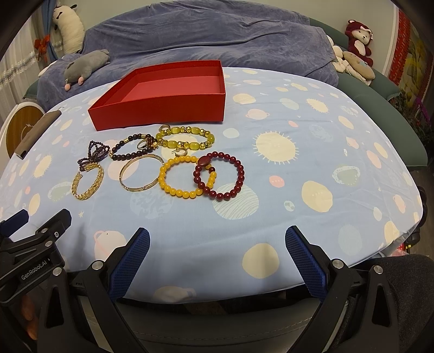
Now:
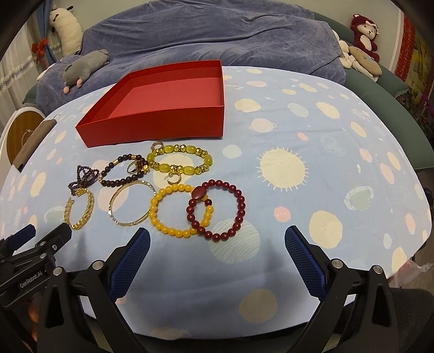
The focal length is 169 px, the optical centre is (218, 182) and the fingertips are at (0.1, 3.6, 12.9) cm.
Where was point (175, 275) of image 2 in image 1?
[181, 231]
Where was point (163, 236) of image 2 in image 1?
[171, 198]
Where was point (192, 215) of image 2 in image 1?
[198, 177]
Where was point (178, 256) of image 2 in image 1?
[184, 214]
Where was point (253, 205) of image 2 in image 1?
[251, 172]
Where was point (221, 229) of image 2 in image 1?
[224, 191]
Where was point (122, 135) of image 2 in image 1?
[131, 119]
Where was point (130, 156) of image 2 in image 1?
[139, 135]
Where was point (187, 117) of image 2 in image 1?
[193, 102]
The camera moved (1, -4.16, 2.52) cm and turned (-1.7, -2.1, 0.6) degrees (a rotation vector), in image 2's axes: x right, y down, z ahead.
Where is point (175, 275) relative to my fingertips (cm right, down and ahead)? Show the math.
Same point in image 1: (181, 231)
Lens distortion: too large to triangulate
Depth ≈ 13.4 cm
Right of the camera ≈ -3.9 cm
Down from the camera ≈ 8.5 cm
Offset = (right, down, depth) − fingertips = (-3.9, 8.5, 13.4) − (0.1, 3.6, 12.9) = (-4.0, 4.9, 0.5) cm
Between the fingers? no
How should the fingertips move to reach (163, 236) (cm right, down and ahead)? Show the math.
Same point in image 1: (171, 198)
Lens distortion: too large to triangulate
Depth ≈ 15.6 cm
Right of the camera ≈ -5.4 cm
Down from the camera ≈ 5.4 cm
Offset = (right, down, depth) − fingertips = (-5.4, 5.4, 15.6) − (0.1, 3.6, 12.9) = (-5.5, 1.8, 2.7) cm
Between the fingers? no
